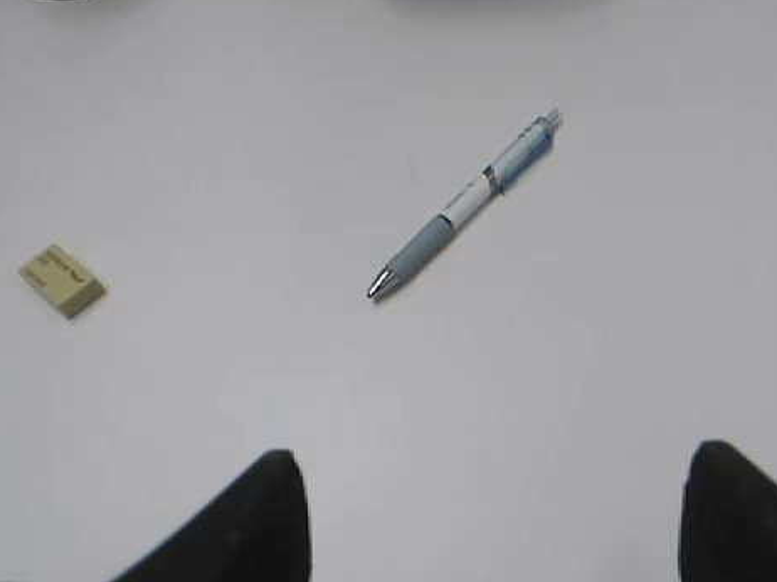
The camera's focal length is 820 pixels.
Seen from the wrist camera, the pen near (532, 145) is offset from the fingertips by 2.2 cm to the right.
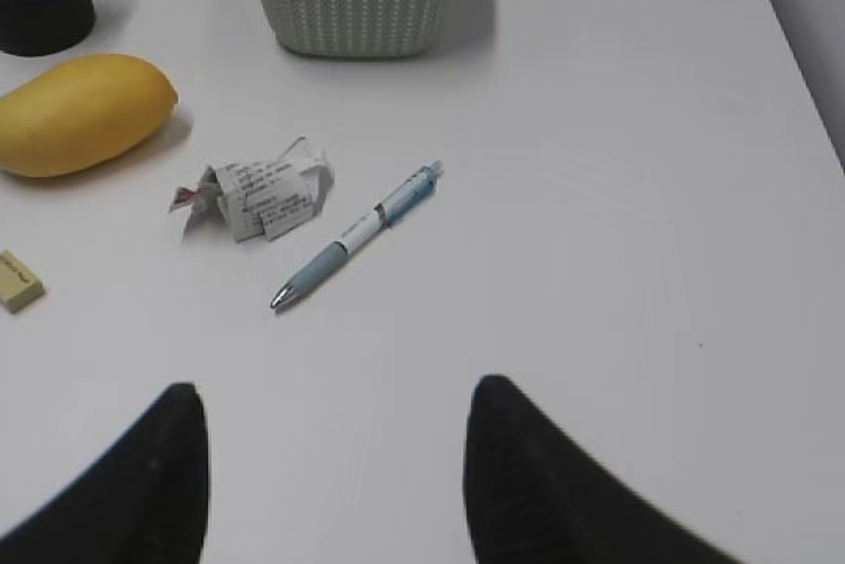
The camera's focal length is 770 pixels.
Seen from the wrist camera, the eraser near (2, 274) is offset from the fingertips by 17.4 cm to the left.
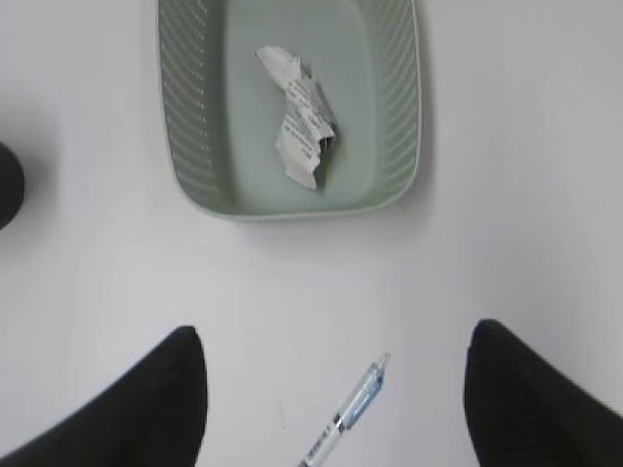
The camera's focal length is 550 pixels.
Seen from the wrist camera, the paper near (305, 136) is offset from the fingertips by 1.8 cm to the left.
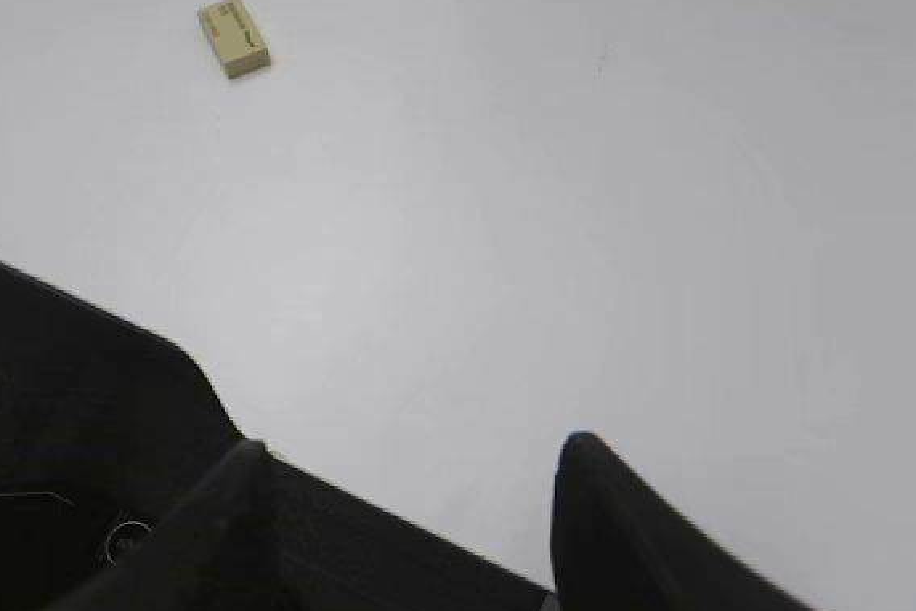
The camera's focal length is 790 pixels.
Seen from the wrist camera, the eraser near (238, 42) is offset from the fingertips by 7.6 cm to the left.
